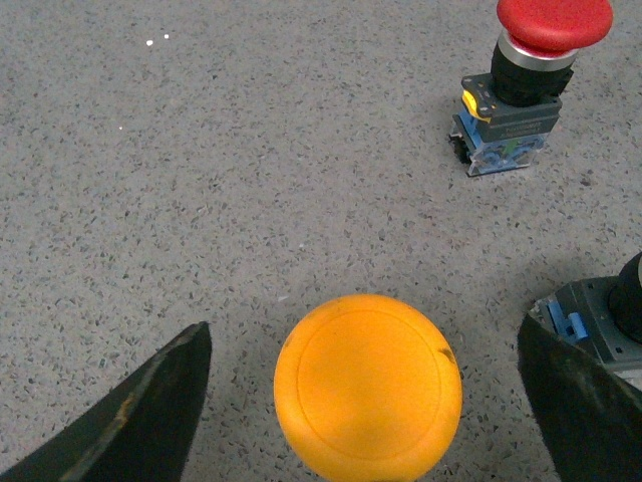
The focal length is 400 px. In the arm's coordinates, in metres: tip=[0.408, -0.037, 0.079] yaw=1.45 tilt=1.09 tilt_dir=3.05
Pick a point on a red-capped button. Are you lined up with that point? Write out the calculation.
Red-capped button: pixel (560, 25)
Going straight down, the gripper lands at: (355, 331)
Offset right in the image ≈ 0.072 m
Offset up in the image ≈ 0.099 m
Image right, in the arm's axes = (cos(yaw), sin(yaw)) = (cos(1.45), sin(1.45)) = (0.121, 0.993)
Image up, in the arm's axes = (-sin(yaw), cos(yaw)) = (-0.993, 0.121)
Move = offset right × image right + offset up × image up = 0.072 × (0.121, 0.993) + 0.099 × (-0.993, 0.121) = (-0.090, 0.083) m
New position = tip + move = (0.408, -0.037) + (-0.090, 0.083) = (0.318, 0.046) m
Length of the move = √((-0.090)² + 0.083²) = 0.122 m
Lined up (within 0.02 m)? 0.122 ≥ 0.02, so no
